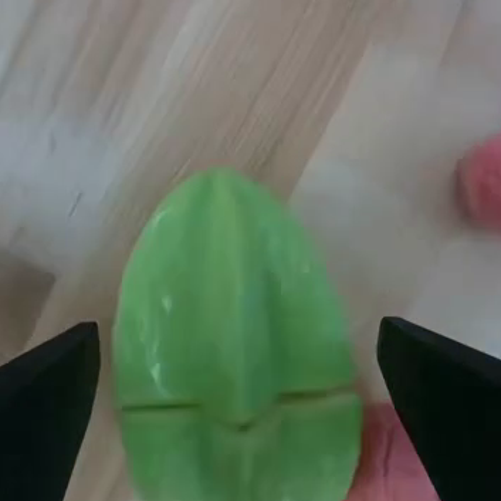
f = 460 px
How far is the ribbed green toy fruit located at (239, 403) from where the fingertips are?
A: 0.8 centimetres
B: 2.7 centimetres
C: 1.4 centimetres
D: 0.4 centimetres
B

